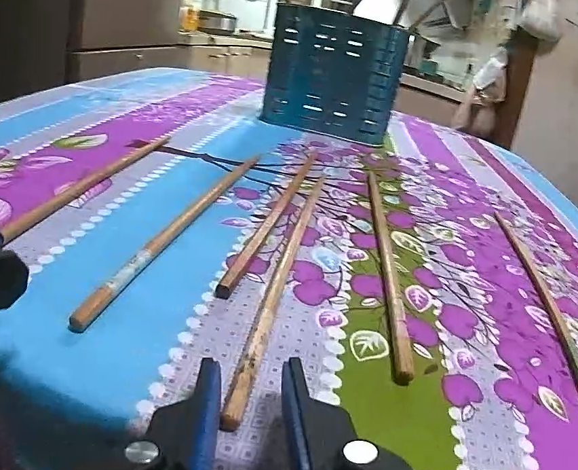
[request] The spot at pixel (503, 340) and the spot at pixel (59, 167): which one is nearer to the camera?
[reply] the spot at pixel (503, 340)
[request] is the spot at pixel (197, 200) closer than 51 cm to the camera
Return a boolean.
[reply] true
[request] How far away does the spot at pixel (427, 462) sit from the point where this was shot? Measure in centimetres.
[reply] 11.3 cm
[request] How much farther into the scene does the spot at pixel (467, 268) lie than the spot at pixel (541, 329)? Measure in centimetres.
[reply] 4.3 cm
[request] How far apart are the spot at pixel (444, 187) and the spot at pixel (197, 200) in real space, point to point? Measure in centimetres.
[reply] 24.8 cm
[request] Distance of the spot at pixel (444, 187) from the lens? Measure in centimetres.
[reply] 38.3 cm
